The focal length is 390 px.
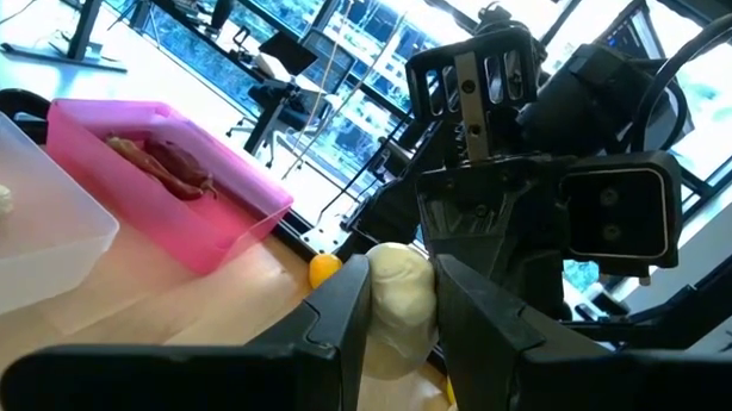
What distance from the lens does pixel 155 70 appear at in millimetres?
3236

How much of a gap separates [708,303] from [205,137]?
0.69 metres

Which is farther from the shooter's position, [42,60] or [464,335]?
[42,60]

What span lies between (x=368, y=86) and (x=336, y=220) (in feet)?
8.61

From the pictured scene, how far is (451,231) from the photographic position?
0.17 meters

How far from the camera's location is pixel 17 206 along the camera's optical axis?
34.3 centimetres

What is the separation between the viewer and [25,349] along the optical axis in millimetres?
266

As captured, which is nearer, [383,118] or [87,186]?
[87,186]

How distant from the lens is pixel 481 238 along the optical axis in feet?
0.52

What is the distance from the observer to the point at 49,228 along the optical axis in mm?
339

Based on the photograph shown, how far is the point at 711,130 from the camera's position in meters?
2.52

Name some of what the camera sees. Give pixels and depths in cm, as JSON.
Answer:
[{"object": "whitish garlic bulb", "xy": [395, 296], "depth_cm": 10.1}]

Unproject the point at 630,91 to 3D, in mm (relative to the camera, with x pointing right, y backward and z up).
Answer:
(150, -219, 65)

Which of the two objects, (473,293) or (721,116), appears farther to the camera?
(721,116)

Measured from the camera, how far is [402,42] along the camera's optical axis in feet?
9.77

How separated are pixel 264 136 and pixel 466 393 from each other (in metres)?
2.43

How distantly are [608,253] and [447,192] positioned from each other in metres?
0.09

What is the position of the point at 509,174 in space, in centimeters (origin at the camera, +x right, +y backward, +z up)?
(6.2, -16.8, 1.3)
